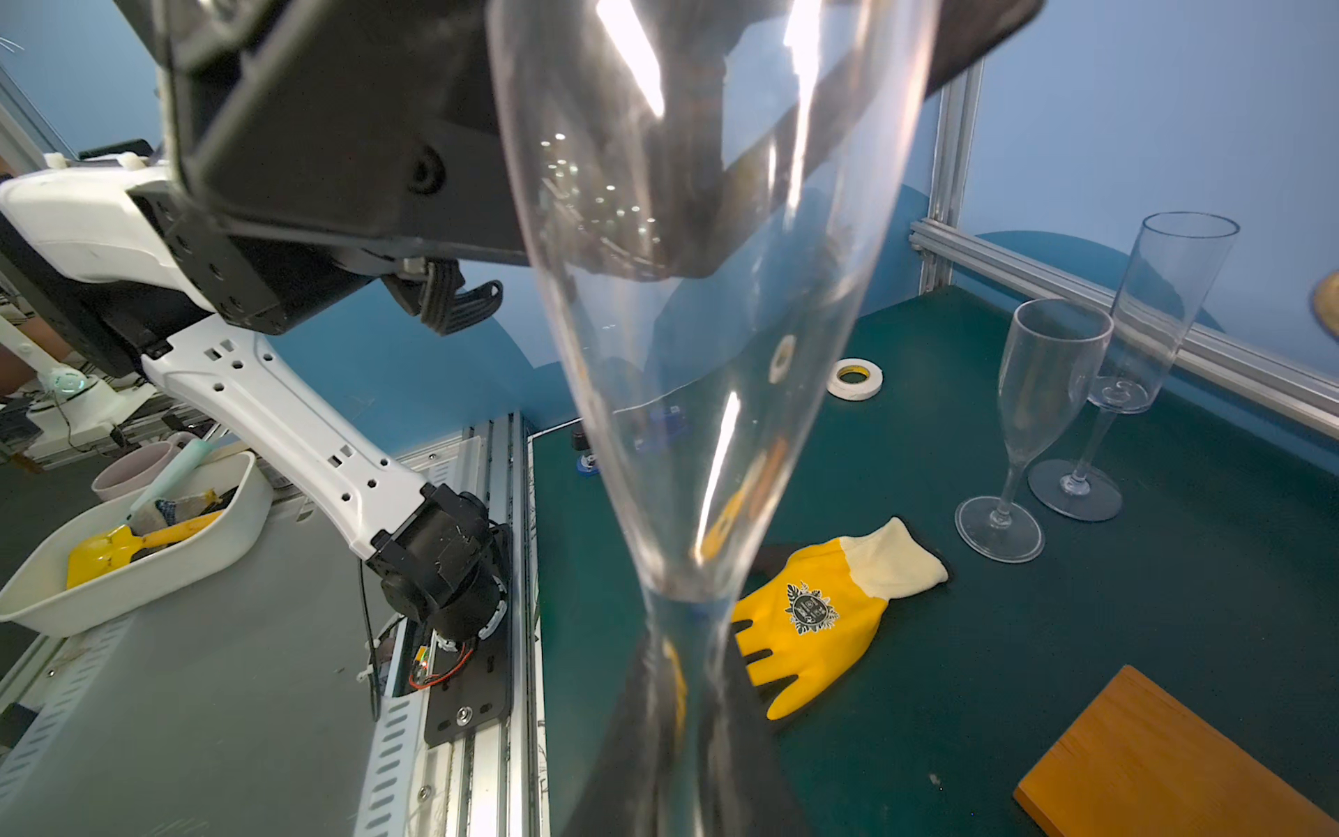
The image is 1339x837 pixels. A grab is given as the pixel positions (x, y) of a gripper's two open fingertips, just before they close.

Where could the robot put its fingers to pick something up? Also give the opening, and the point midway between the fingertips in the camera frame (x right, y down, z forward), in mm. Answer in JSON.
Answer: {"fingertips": [[988, 345], [1120, 369]], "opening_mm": 76, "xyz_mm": [270, -22, 334]}

